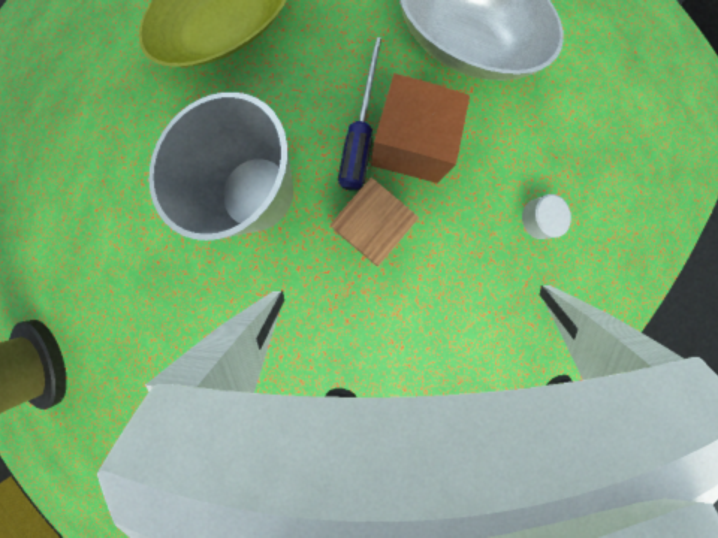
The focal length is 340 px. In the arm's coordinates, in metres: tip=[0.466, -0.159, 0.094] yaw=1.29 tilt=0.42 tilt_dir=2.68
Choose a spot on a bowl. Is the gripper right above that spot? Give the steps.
Bowl: pixel (486, 35)
Spot straight below the gripper: (387, 279)
Offset right in the picture ≈ 0.089 m
Offset up in the picture ≈ 0.206 m
Picture right, in the arm's axes = (cos(yaw), sin(yaw)) = (cos(1.29), sin(1.29)) = (0.277, 0.961)
Picture up, in the arm's axes = (-sin(yaw), cos(yaw)) = (-0.961, 0.277)
Move = offset right × picture right + offset up × picture up = 0.089 × (0.277, 0.961) + 0.206 × (-0.961, 0.277) = (-0.173, 0.143) m
New position = tip + move = (0.466, -0.159) + (-0.173, 0.143) = (0.293, -0.016) m
Length of the move = √((-0.173)² + 0.143²) = 0.224 m
Lined up (within 0.02 m)? 0.224 ≥ 0.02, so no
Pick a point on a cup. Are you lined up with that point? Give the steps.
Cup: pixel (222, 168)
Spot straight below the gripper: (387, 279)
Offset right in the picture ≈ -0.114 m
Offset up in the picture ≈ 0.078 m
Picture right, in the arm's axes = (cos(yaw), sin(yaw)) = (cos(1.29), sin(1.29)) = (0.277, 0.961)
Picture up, in the arm's axes = (-sin(yaw), cos(yaw)) = (-0.961, 0.277)
Move = offset right × picture right + offset up × picture up = -0.114 × (0.277, 0.961) + 0.078 × (-0.961, 0.277) = (-0.107, -0.088) m
New position = tip + move = (0.466, -0.159) + (-0.107, -0.088) = (0.359, -0.247) m
Length of the move = √((-0.107)² + (-0.088)²) = 0.139 m
Lined up (within 0.02 m)? 0.139 ≥ 0.02, so no
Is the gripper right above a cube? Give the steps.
Cube: pixel (374, 221)
Spot straight below the gripper: (387, 279)
Offset right in the picture ≈ -0.010 m
Offset up in the picture ≈ 0.035 m
Picture right, in the arm's axes = (cos(yaw), sin(yaw)) = (cos(1.29), sin(1.29)) = (0.277, 0.961)
Picture up, in the arm's axes = (-sin(yaw), cos(yaw)) = (-0.961, 0.277)
Move = offset right × picture right + offset up × picture up = -0.010 × (0.277, 0.961) + 0.035 × (-0.961, 0.277) = (-0.036, 0.000) m
New position = tip + move = (0.466, -0.159) + (-0.036, 0.000) = (0.430, -0.159) m
Length of the move = √((-0.036)² + 0.000²) = 0.036 m
Lined up (within 0.02 m)? 0.036 ≥ 0.02, so no
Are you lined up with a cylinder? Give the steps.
Cylinder: pixel (546, 217)
Spot straight below the gripper: (387, 279)
Offset right in the picture ≈ 0.111 m
Offset up in the picture ≈ 0.040 m
Picture right, in the arm's axes = (cos(yaw), sin(yaw)) = (cos(1.29), sin(1.29)) = (0.277, 0.961)
Picture up, in the arm's axes = (-sin(yaw), cos(yaw)) = (-0.961, 0.277)
Move = offset right × picture right + offset up × picture up = 0.111 × (0.277, 0.961) + 0.040 × (-0.961, 0.277) = (-0.008, 0.118) m
New position = tip + move = (0.466, -0.159) + (-0.008, 0.118) = (0.458, -0.041) m
Length of the move = √((-0.008)² + 0.118²) = 0.118 m
Lined up (within 0.02 m)? 0.118 ≥ 0.02, so no
